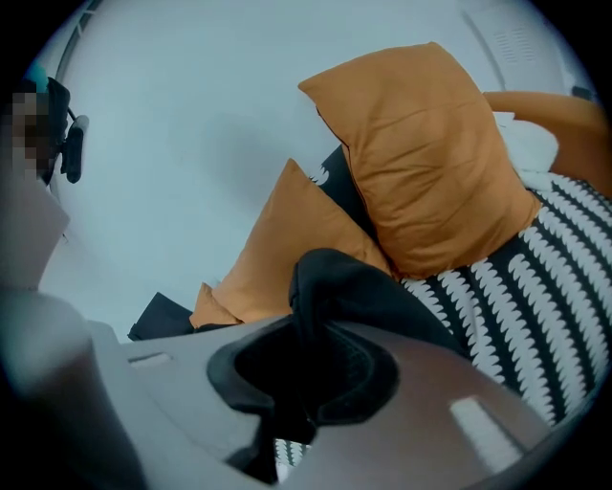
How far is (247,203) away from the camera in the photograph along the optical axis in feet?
1.478

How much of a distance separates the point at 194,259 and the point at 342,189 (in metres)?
0.707

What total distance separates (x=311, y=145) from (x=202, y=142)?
1.093 ft

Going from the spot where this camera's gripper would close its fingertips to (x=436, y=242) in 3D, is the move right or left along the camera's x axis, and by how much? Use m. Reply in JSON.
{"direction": "right", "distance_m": 0.243}

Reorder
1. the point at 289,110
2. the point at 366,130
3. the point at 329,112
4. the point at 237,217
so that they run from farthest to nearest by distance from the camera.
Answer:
1. the point at 237,217
2. the point at 289,110
3. the point at 329,112
4. the point at 366,130

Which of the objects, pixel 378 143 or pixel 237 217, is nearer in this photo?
pixel 378 143

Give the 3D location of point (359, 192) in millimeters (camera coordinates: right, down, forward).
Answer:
(117, -115, 309)

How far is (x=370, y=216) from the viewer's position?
0.304 metres

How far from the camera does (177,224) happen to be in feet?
1.562

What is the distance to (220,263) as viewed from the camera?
601mm

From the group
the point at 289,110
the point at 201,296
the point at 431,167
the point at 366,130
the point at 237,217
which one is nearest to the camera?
the point at 431,167

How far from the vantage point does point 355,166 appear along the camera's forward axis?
0.274m

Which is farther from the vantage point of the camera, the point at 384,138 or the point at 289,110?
the point at 289,110

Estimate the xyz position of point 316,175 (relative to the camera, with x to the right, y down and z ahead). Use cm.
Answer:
(2.3, -18.4, 37.1)

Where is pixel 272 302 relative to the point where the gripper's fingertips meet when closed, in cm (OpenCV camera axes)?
(-8.3, 9.8, 23.7)

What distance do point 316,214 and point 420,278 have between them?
0.265 metres

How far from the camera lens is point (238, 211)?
46.4 cm

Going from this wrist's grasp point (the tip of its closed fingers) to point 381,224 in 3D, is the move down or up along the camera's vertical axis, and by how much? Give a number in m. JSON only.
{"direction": "up", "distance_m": 0.093}

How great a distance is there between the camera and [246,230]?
508mm

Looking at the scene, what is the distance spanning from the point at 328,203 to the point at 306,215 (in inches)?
2.15

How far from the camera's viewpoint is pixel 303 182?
28.5 centimetres

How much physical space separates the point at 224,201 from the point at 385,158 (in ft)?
1.576

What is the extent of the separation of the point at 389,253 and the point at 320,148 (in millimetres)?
329

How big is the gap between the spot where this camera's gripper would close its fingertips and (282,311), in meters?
0.276

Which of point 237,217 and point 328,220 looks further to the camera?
point 237,217

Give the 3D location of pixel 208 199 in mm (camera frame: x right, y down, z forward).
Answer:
(-343, -152, 433)

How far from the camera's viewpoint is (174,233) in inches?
19.63
